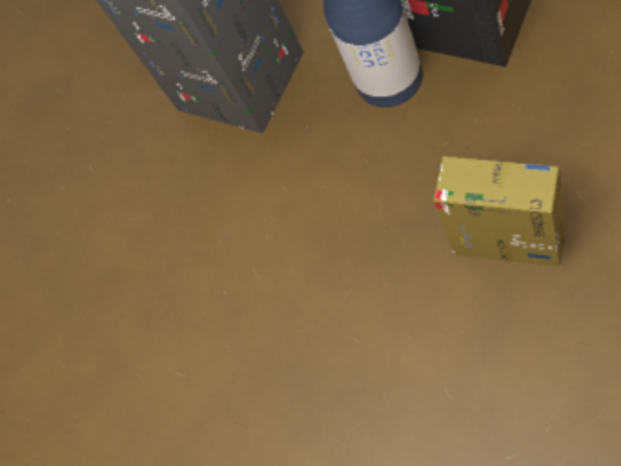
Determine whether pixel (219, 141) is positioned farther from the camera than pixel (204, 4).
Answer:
yes
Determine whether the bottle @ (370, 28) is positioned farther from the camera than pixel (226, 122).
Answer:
no
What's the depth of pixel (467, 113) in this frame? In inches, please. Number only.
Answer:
28.8
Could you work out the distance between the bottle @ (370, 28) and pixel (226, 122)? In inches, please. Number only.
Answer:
6.1
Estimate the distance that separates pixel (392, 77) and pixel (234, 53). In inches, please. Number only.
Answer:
4.2
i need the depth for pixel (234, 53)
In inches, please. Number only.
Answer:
27.6
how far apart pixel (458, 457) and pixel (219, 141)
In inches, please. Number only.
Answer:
11.5
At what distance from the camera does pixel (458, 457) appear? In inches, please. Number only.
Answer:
24.9
